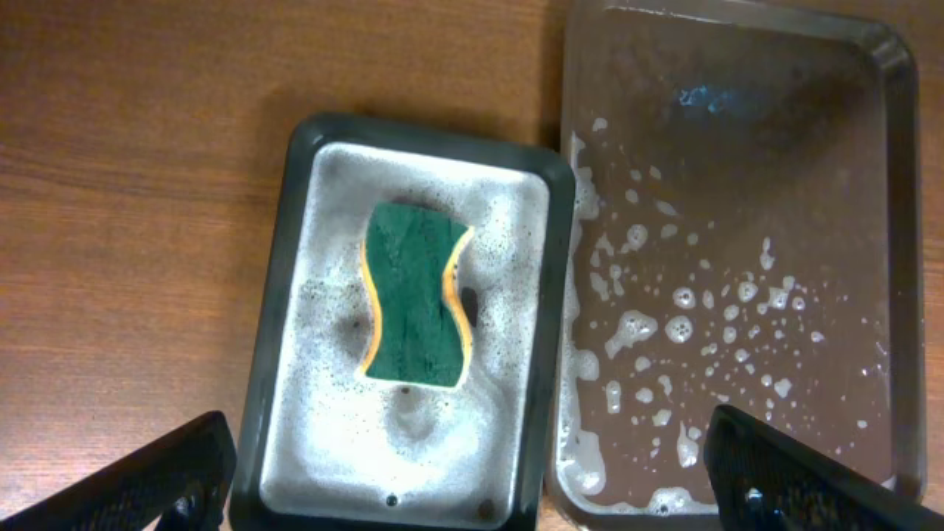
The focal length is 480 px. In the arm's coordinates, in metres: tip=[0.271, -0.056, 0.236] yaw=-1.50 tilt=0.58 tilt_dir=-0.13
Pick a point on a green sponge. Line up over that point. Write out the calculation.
Green sponge: pixel (418, 295)
Spot straight below the gripper: (428, 355)
Offset right in the picture ~ -0.006 m
Offset up in the picture ~ 0.038 m
Picture right, in the arm's axes = (cos(yaw), sin(yaw)) = (cos(-1.50), sin(-1.50)) = (0.071, -0.997)
Picture up, in the arm's axes = (-sin(yaw), cos(yaw)) = (0.997, 0.071)
Move = offset right * picture right + offset up * picture up = -0.006 * (0.071, -0.997) + 0.038 * (0.997, 0.071) = (0.037, 0.009) m
Goal = tip + move = (0.271, -0.056) + (0.037, 0.009) = (0.308, -0.047) m
Distance to move = sqrt(0.037**2 + 0.009**2) = 0.038 m
Lined up before moving (within 0.02 m)? 0.038 >= 0.02, so no
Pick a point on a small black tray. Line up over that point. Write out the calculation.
Small black tray: pixel (273, 339)
Spot straight below the gripper: (428, 355)
Offset right in the picture ~ -0.101 m
Offset up in the picture ~ 0.008 m
Picture right, in the arm's axes = (cos(yaw), sin(yaw)) = (cos(-1.50), sin(-1.50)) = (0.071, -0.997)
Picture up, in the arm's axes = (-sin(yaw), cos(yaw)) = (0.997, 0.071)
Move = offset right * picture right + offset up * picture up = -0.101 * (0.071, -0.997) + 0.008 * (0.997, 0.071) = (0.001, 0.101) m
Goal = tip + move = (0.271, -0.056) + (0.001, 0.101) = (0.272, 0.045) m
Distance to move = sqrt(0.001**2 + 0.101**2) = 0.101 m
Lined up before moving (within 0.02 m)? 0.101 >= 0.02, so no
